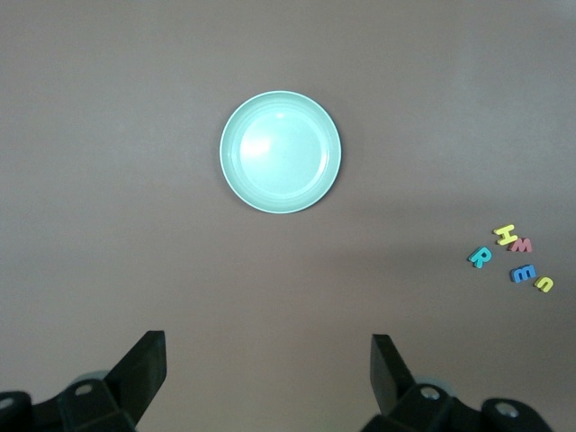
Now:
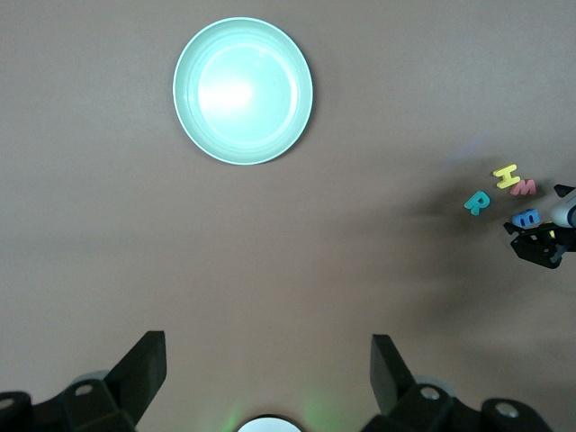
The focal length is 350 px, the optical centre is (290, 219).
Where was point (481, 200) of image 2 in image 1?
[483, 254]
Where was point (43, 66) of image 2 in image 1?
[107, 119]
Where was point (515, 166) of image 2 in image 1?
[513, 226]
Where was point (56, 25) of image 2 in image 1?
[124, 87]
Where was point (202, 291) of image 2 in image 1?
[225, 327]
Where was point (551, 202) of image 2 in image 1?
[545, 260]
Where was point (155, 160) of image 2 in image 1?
[195, 204]
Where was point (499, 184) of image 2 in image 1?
[499, 241]
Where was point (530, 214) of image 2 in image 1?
[527, 269]
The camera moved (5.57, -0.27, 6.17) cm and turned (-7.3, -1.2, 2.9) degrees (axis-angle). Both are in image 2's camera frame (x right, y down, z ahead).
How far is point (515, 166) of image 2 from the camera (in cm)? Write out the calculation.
Match in image 1: (513, 226)
Lens distortion: small
With the camera's turn undone = (513, 226) rotated by (7.3, 1.2, -2.9) degrees = (524, 169)
Disparity in x = 524 - 515 = 9 px, too small to triangulate
Depth: about 52.9 cm
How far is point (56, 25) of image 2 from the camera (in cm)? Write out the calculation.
Match in image 1: (124, 87)
Lens distortion: small
With the camera's turn undone = (124, 87) rotated by (7.3, 1.2, -2.9) degrees = (116, 44)
Disparity in x = 116 - 56 = 60 px
Pixels from centre = 116 - 290 = -174 px
Depth = (focal length * move right - pixels from centre * move ahead) / disparity = (350 * 5.57 - (-174) * 6.17) / 60 = (1949.5 - (-1073.58)) / 60 = 3023.08 / 60 = 50.4 cm
